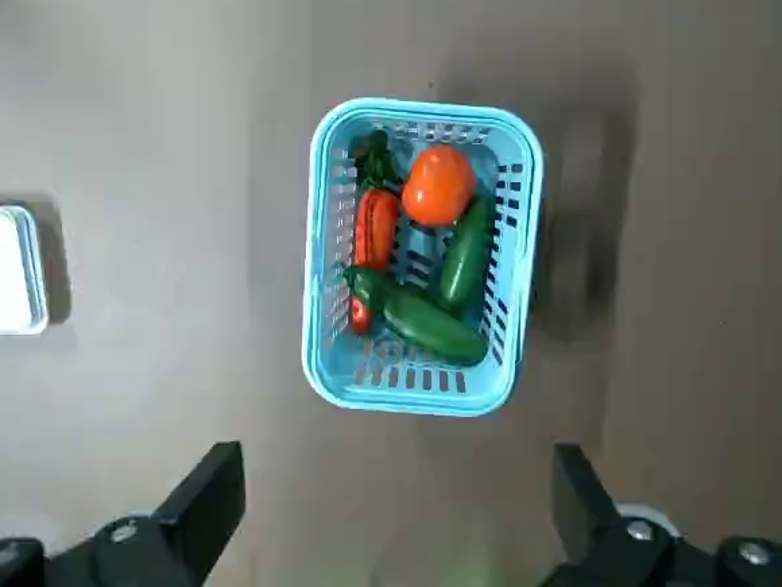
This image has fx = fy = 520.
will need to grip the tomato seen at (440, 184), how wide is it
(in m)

Roughly 0.068 metres.

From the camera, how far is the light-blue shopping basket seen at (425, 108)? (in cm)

That's 43.6 centimetres.

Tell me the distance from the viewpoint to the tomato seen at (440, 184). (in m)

Around 0.516 metres.

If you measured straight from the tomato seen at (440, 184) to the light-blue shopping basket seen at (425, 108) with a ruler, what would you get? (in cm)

Straight line: 9.6 centimetres.

